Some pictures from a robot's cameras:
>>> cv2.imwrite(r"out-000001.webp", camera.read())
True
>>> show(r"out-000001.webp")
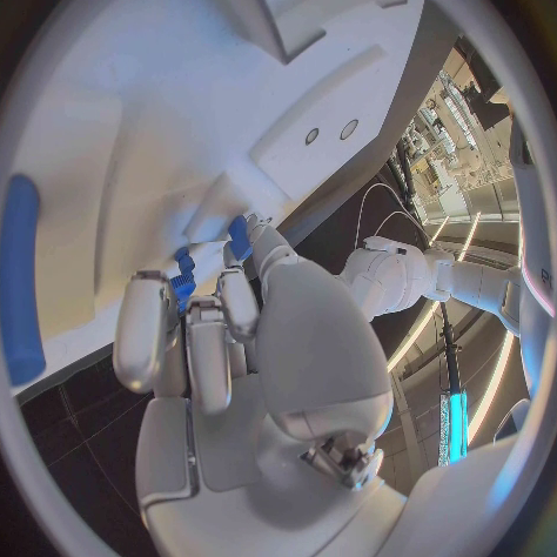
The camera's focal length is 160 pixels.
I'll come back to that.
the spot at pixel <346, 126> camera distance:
0.108 m
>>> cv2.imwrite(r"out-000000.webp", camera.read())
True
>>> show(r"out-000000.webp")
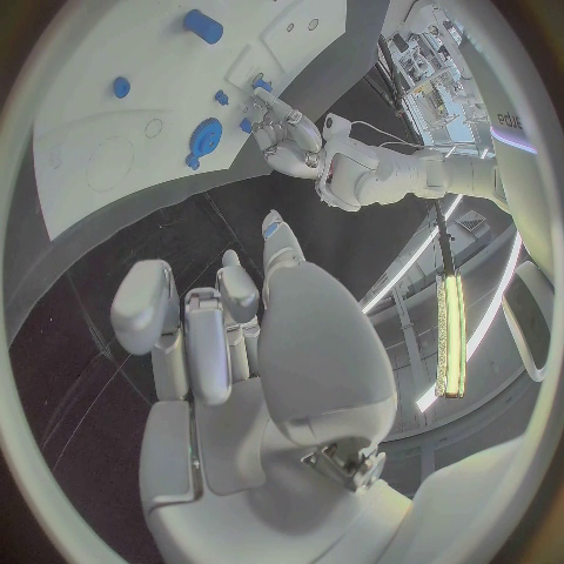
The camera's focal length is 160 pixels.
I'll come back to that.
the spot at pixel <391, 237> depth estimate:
1.123 m
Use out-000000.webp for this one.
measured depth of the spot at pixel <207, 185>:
0.361 m
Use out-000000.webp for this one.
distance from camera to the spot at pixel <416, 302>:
2.375 m
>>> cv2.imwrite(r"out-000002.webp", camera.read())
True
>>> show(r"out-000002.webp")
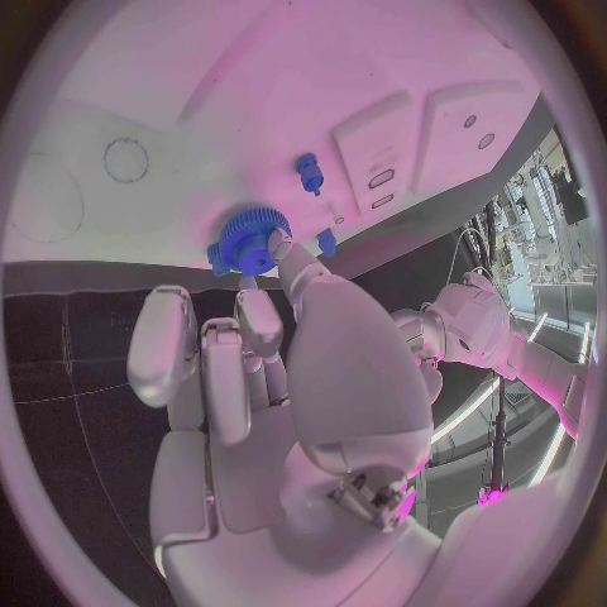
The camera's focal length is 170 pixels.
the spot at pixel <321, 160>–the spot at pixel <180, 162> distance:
0.087 m
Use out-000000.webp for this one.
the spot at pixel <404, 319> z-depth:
2.129 m
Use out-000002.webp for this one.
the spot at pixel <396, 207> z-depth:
0.181 m
